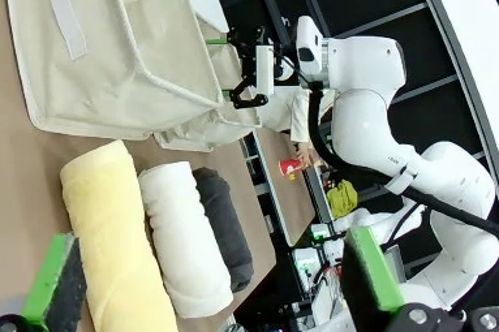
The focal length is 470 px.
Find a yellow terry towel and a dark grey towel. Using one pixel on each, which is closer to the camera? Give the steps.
Yellow terry towel: pixel (133, 315), depth: about 41.5 cm
Dark grey towel: pixel (214, 189), depth: about 76.3 cm
Comparison: 41.5 < 76.3
Answer: yellow terry towel
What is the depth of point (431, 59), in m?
4.303
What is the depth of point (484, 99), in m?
3.844
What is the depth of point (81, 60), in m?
0.458
